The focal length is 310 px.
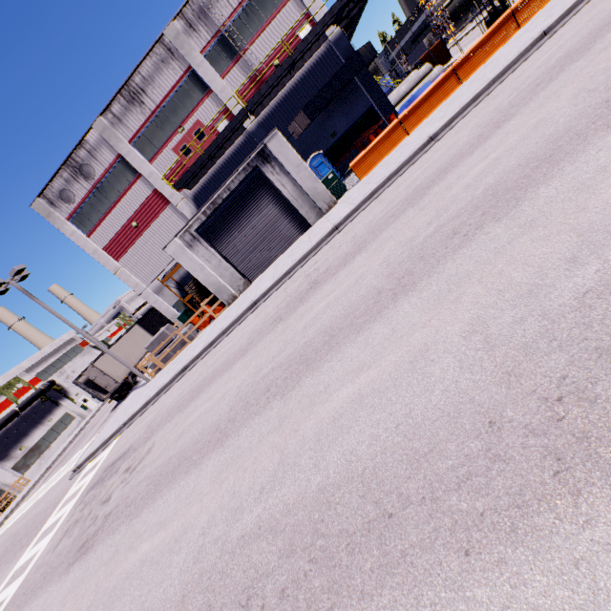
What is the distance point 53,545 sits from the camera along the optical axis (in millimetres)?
10250

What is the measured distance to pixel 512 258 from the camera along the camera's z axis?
4195mm

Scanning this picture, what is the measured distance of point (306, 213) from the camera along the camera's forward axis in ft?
56.6

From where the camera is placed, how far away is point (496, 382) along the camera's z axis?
3.08 metres

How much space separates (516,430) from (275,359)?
5.81 metres

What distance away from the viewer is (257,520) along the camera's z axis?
4.13m

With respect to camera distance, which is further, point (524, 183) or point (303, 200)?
point (303, 200)

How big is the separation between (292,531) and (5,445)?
47.0 m

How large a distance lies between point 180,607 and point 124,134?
27158 mm

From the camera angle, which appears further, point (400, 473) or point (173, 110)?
point (173, 110)

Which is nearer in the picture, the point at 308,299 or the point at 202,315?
the point at 308,299

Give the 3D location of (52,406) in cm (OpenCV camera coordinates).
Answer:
(-3358, 1339, 4062)

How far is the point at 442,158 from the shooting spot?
32.0 feet

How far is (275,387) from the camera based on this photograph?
667 cm

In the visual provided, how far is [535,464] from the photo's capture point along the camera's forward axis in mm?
2371

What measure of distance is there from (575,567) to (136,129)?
93.7ft

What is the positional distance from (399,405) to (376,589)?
5.80 feet

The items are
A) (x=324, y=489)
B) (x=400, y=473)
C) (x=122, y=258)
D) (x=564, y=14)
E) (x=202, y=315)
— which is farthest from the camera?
(x=122, y=258)

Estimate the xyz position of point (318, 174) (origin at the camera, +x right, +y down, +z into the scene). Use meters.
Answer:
(0.94, -9.57, 22.27)

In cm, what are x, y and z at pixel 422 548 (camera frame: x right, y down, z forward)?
(96, 200, 251)

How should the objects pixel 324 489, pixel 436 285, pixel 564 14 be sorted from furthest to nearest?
pixel 564 14 → pixel 436 285 → pixel 324 489

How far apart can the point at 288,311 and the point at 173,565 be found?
6640 mm

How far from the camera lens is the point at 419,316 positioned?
4762 mm
